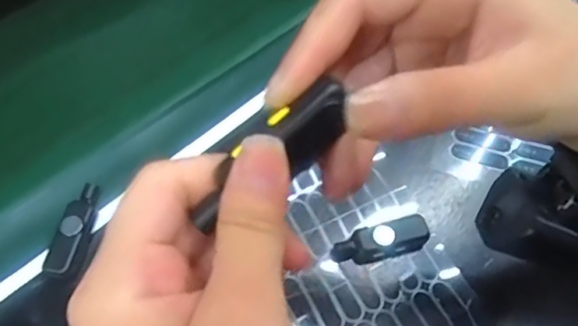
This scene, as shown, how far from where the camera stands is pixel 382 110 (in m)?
0.139

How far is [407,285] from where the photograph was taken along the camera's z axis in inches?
12.71

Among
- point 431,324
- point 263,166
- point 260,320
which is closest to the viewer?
point 260,320

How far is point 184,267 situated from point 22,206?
0.775ft

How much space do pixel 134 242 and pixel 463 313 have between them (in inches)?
9.39

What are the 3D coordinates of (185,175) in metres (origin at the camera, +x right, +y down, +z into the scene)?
(-0.029, 0.004, 0.153)

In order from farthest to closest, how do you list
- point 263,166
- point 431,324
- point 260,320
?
point 431,324
point 263,166
point 260,320

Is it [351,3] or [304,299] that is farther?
[304,299]

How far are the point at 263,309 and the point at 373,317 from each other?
202 millimetres

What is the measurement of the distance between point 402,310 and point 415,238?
1.68 inches

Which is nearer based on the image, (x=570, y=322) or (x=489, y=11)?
(x=489, y=11)

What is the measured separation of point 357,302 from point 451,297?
0.056m

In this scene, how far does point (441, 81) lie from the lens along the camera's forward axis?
0.460 feet

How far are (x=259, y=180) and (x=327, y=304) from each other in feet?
0.613

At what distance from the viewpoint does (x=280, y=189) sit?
14.7cm

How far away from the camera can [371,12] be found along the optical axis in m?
0.153

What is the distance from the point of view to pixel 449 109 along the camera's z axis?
14.0 cm

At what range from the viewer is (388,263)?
1.069ft

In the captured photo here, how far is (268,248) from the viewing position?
0.137 metres

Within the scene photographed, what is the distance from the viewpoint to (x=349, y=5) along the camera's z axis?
14.9 centimetres

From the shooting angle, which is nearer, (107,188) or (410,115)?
(410,115)

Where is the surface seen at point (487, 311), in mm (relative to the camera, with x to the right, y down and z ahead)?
(116, 87, 319)

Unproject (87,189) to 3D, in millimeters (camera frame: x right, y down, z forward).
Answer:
(-122, 16, 332)
